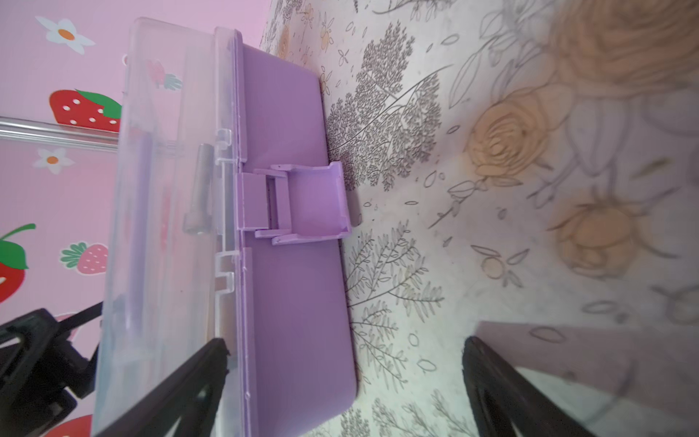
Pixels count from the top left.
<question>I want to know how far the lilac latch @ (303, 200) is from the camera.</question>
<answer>Looks like 162 mm.</answer>
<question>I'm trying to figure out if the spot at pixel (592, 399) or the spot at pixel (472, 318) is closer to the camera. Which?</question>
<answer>Should be the spot at pixel (592, 399).</answer>
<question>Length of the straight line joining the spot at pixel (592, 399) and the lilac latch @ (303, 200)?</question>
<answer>Roughly 146 mm in a straight line.</answer>
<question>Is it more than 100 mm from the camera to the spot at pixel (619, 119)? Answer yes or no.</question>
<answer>no</answer>
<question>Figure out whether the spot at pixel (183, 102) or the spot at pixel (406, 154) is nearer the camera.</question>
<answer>The nearer one is the spot at pixel (406, 154).</answer>
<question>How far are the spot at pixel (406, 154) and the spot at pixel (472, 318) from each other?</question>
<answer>Around 77 mm, point to point.</answer>
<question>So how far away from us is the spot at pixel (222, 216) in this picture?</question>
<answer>Looks like 141 mm.</answer>
